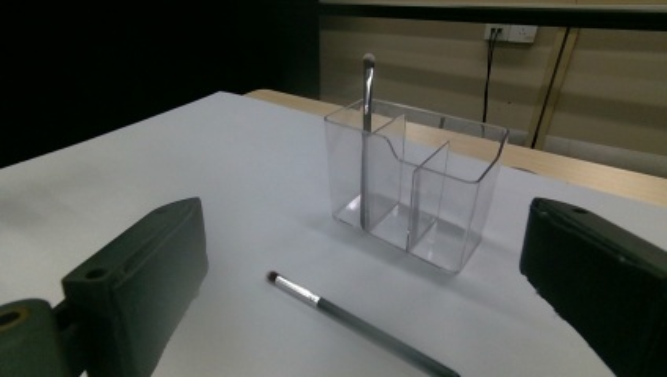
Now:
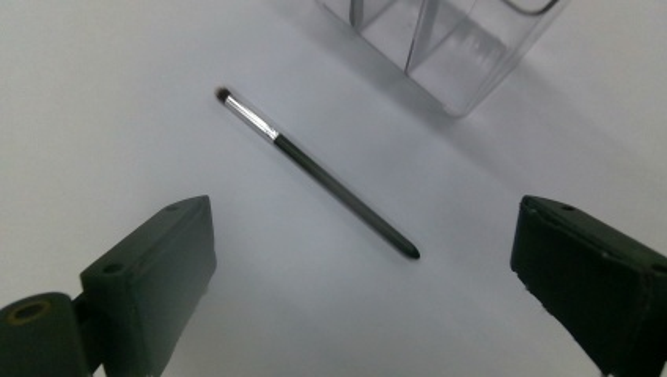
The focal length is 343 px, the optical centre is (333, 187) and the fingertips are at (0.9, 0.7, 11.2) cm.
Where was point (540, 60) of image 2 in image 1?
[495, 236]
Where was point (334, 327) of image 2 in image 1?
out of view
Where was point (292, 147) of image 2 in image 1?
[331, 306]
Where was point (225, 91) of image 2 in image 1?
[275, 274]
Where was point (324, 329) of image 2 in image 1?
out of view
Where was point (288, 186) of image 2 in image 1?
[332, 338]
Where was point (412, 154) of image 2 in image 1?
[428, 303]
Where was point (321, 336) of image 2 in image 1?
out of view
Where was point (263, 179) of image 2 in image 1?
[309, 336]
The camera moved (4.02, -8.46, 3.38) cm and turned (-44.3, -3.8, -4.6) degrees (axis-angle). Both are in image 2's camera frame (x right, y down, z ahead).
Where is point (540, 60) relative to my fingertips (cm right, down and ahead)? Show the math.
Match in image 1: (495, 236)
Lens distortion: small
Without the rotation = (495, 236) rotated by (44.3, 3.8, 4.6) degrees = (570, -48)
Parallax in y = -48 - 60 = -108 px
Pixels from centre = -48 - 187 = -235 px
Depth = (focal length · move down - pixels from centre · move ahead) / parallax = (343 · (-8.46) - (-235) · 3.38) / (-108) = (-2901.78 - (-794.3)) / (-108) = -2107.48 / (-108) = 19.5 cm
Right of the camera ≈ 11.9 cm
Down from the camera ≈ -7.3 cm
Offset = (right, down, depth) - fingertips = (11.9, -7.3, 19.5) - (0.9, 0.7, 11.2) = (11.0, -8.0, 8.3) cm
Between the fingers? no
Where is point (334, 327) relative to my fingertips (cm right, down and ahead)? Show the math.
Match in image 1: out of view, so can't triangulate
Depth by eye ≈ 17.9 cm
Right of the camera = (x - centre x) · depth / focal length = (334 - 333) · 17.9 / 343 = 0.1 cm
Down from the camera = (y - centre y) · depth / focal length = (327 - 187) · 17.9 / 343 = 7.3 cm
Offset = (right, down, depth) - fingertips = (0.1, 7.3, 17.9) - (0.9, 0.7, 11.2) = (-0.8, 6.6, 6.7) cm
Between the fingers? no
